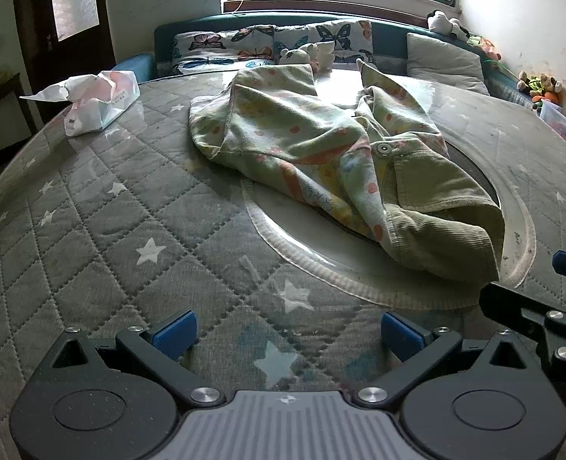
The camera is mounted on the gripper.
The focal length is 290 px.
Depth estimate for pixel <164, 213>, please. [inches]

8.2 inches

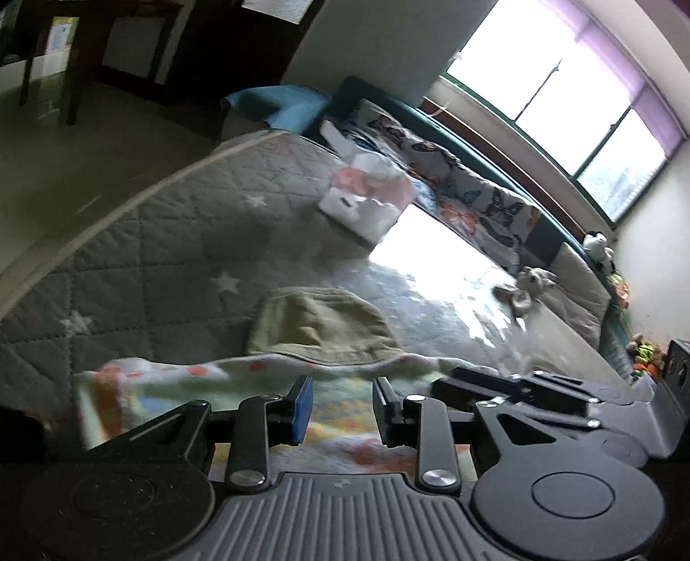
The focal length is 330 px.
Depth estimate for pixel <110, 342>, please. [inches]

6.1 inches

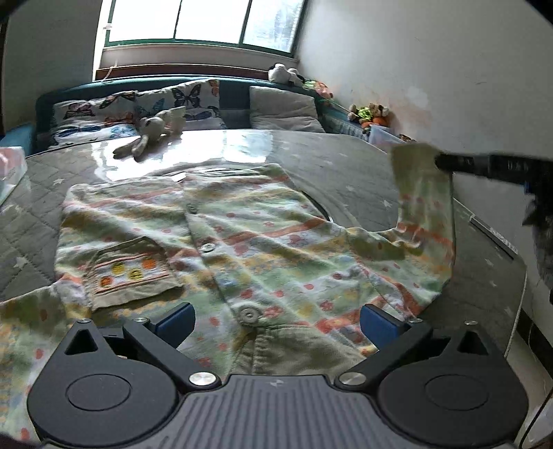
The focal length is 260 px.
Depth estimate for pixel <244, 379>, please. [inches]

2.4 inches

